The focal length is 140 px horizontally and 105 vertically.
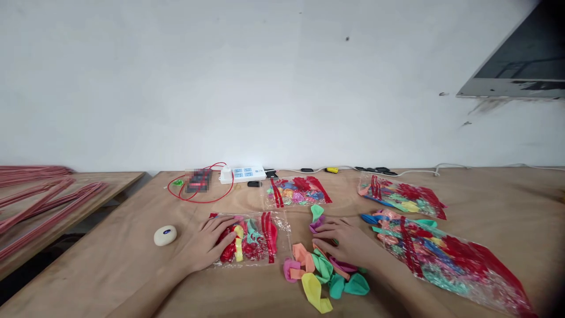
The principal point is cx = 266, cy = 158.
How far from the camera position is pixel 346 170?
67.7 centimetres

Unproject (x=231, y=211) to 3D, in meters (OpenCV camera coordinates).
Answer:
(-0.112, 0.227, 0.454)

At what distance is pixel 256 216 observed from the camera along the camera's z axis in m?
0.426

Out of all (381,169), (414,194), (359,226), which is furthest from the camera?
(381,169)

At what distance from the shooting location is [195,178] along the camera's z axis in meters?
0.603

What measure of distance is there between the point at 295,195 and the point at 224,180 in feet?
0.942

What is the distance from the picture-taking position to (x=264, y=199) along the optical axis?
1.616 feet

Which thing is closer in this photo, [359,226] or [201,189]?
[359,226]

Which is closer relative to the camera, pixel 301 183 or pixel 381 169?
pixel 301 183

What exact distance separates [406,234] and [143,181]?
1073mm

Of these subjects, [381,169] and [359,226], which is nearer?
[359,226]

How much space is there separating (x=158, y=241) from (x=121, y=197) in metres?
0.680

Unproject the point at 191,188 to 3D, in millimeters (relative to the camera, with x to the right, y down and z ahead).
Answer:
(-294, 158, 554)

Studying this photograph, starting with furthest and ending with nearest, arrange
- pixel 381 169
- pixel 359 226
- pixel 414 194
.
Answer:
pixel 381 169 → pixel 414 194 → pixel 359 226

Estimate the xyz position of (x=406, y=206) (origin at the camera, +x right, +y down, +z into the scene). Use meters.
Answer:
(0.468, 0.212, 0.466)

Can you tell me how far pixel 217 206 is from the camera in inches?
18.75

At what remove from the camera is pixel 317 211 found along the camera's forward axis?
17.76 inches

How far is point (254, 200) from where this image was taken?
0.496 m

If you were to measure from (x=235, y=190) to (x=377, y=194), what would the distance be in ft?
1.700

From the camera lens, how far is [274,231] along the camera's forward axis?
1.257 feet

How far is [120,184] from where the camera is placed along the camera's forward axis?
570 millimetres

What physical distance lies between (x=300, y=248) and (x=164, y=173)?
66.3cm

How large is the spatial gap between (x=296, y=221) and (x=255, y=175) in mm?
272
